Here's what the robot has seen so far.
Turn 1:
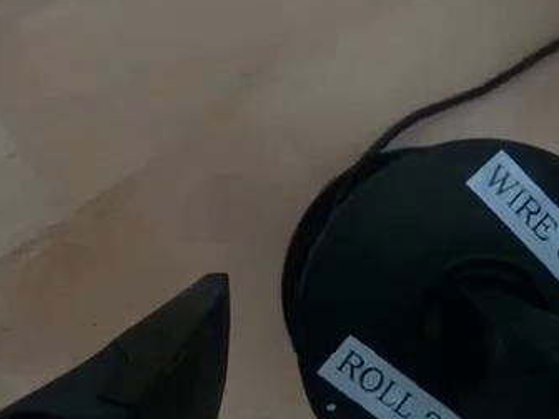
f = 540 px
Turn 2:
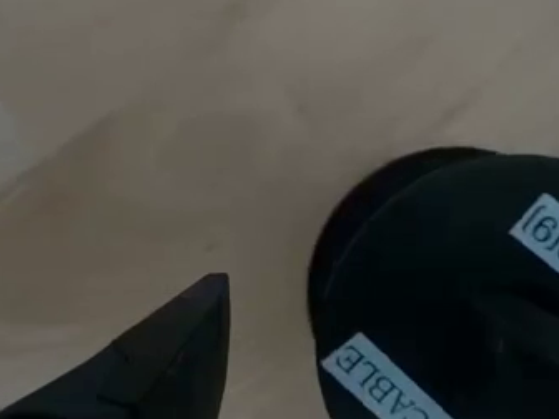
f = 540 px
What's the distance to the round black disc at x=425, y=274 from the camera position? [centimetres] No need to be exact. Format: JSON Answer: {"value_cm": 9}
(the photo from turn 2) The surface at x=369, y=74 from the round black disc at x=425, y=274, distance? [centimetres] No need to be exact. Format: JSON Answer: {"value_cm": 5}
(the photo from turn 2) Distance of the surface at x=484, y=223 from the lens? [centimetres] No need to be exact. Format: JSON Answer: {"value_cm": 9}
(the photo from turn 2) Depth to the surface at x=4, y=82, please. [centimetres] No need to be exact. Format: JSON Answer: {"value_cm": 12}
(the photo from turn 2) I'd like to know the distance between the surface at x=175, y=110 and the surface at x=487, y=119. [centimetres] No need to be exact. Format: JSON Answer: {"value_cm": 7}
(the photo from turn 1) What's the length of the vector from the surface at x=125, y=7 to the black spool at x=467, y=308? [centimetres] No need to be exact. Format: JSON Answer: {"value_cm": 10}
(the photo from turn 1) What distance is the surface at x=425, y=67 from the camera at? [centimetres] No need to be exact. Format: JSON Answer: {"value_cm": 13}
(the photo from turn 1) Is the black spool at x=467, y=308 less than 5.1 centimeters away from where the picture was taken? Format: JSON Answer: {"value": false}
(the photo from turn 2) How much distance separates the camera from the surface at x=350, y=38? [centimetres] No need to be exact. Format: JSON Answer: {"value_cm": 12}
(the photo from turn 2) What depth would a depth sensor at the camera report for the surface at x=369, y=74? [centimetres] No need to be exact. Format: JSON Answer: {"value_cm": 12}
